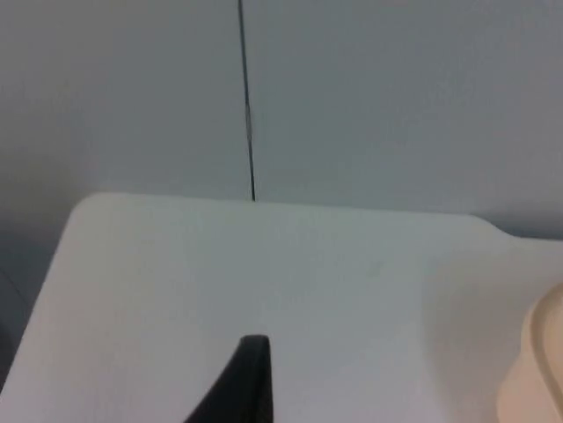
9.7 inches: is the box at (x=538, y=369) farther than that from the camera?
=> yep
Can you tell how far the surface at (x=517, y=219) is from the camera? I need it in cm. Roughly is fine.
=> 66 centimeters
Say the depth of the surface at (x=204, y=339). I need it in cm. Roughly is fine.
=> 54 centimeters
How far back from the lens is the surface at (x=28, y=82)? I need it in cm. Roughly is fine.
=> 54 centimeters
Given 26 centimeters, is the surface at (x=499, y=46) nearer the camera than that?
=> nope
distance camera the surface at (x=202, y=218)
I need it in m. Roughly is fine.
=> 0.64 meters
